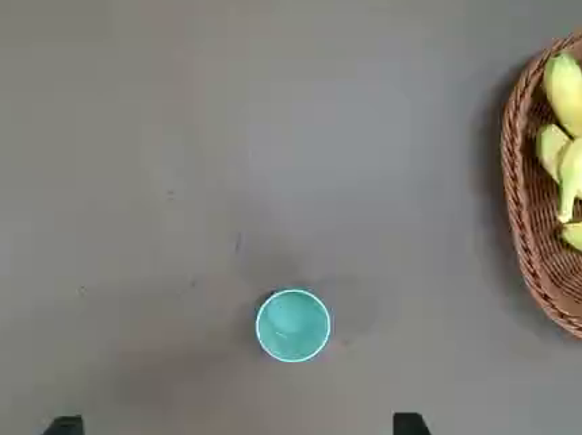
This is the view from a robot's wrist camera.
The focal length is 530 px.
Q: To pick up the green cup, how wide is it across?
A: About 8.3 centimetres
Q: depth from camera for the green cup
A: About 61.7 centimetres
